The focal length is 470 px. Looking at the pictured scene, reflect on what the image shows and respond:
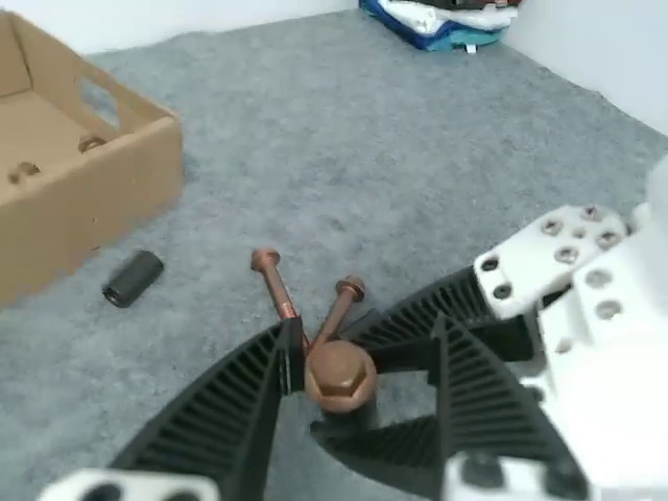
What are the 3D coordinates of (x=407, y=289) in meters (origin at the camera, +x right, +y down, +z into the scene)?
(0.050, 0.025, 0.286)

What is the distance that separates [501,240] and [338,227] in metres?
0.124

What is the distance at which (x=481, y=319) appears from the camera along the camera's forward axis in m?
0.146

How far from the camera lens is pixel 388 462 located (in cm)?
11.5

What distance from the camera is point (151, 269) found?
23.5 centimetres

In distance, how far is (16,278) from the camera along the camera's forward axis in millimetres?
218

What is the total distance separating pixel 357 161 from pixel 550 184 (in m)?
0.171

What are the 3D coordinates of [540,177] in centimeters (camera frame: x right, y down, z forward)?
(17.5, -5.7, 38.6)

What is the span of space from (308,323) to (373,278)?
0.052 metres

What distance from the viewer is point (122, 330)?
0.719 feet

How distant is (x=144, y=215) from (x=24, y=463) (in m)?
0.130

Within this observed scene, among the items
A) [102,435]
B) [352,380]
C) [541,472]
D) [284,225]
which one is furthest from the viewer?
[284,225]

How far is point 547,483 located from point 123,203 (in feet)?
0.777

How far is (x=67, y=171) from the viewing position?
0.229 metres

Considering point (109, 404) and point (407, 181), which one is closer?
point (109, 404)

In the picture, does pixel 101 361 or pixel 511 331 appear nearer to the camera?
pixel 511 331

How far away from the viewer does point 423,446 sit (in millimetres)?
116

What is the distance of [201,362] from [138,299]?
1.74 inches

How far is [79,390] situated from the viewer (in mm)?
200

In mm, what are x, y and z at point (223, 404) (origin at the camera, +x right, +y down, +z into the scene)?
(-20, 32, 96)

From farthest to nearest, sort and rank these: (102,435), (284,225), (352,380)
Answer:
(284,225), (102,435), (352,380)

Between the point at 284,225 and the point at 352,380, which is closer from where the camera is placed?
the point at 352,380

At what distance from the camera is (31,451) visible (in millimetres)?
183
